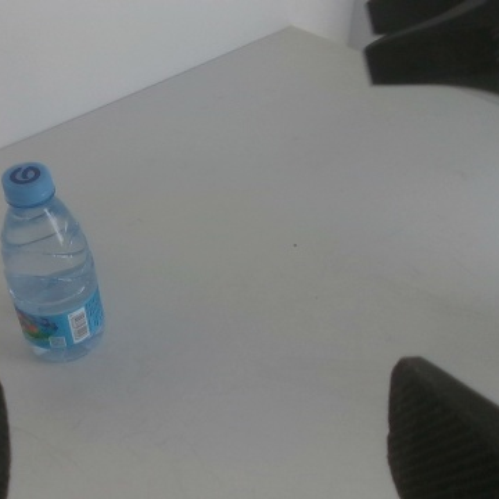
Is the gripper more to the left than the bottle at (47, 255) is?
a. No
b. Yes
a
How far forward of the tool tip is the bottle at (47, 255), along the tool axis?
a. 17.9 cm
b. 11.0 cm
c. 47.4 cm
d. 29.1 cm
d
